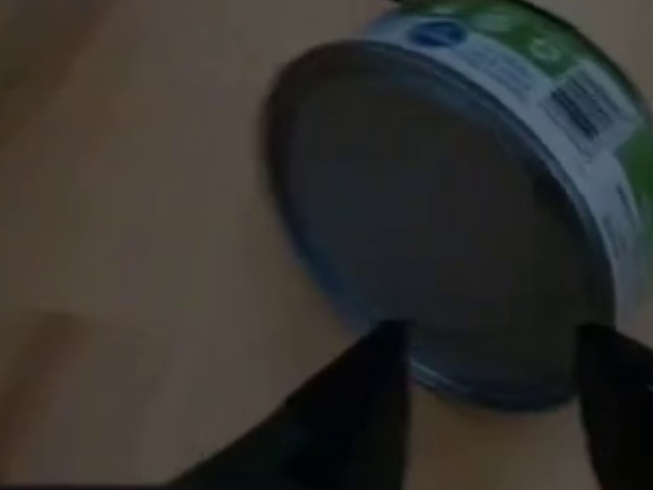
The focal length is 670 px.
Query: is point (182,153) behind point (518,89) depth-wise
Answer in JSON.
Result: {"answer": true}
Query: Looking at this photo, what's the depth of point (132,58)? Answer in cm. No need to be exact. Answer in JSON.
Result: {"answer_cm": 23}
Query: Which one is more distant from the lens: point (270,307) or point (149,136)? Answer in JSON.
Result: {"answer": "point (149,136)"}
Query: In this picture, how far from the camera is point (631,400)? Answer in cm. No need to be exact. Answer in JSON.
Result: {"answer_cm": 7}
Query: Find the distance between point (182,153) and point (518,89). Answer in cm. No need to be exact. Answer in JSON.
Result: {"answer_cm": 12}
